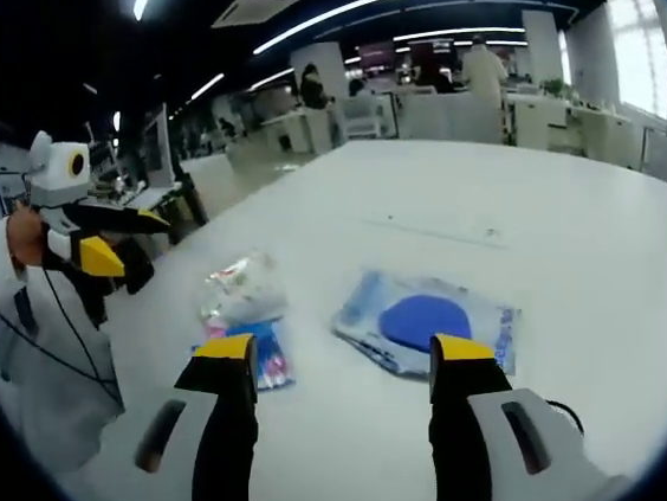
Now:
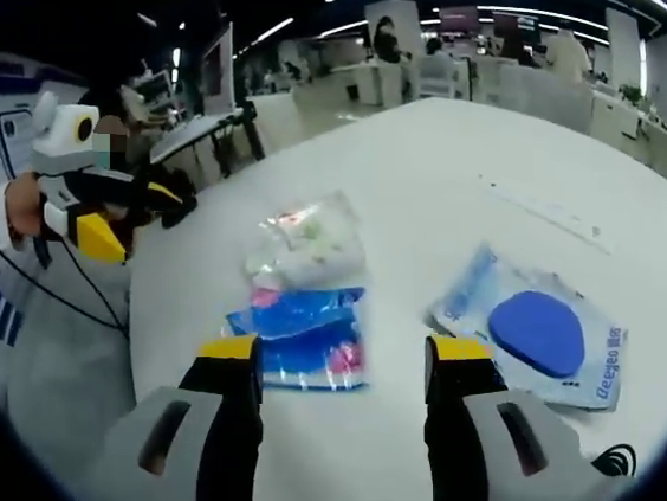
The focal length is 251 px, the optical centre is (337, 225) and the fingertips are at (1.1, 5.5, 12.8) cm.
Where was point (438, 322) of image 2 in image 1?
[338, 330]
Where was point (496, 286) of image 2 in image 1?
[382, 296]
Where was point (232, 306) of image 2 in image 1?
[195, 341]
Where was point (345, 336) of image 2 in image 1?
[273, 349]
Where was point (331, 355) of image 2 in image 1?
[266, 365]
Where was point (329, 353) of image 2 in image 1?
[264, 363]
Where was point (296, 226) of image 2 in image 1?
[230, 277]
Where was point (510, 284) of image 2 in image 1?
[394, 293]
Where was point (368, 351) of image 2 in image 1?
[292, 358]
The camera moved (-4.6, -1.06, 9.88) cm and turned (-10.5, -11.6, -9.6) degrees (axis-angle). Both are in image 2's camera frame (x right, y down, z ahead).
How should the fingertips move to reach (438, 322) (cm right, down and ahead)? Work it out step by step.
Match in image 1: (338, 330)
Lens distortion: too large to triangulate
Depth ≈ 20.8 cm
Right of the camera ≈ 9.4 cm
Down from the camera ≈ 9.0 cm
Offset = (right, down, depth) - fingertips = (9.4, 9.0, 20.8) - (1.1, 5.5, 12.8) = (8.3, 3.5, 8.0) cm
Between the fingers? no
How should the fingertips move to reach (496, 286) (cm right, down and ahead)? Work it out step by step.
Match in image 1: (382, 296)
Lens distortion: too large to triangulate
Depth ≈ 20.7 cm
Right of the camera ≈ 15.7 cm
Down from the camera ≈ 6.0 cm
Offset = (right, down, depth) - fingertips = (15.7, 6.0, 20.7) - (1.1, 5.5, 12.8) = (14.6, 0.5, 7.9) cm
Between the fingers? no
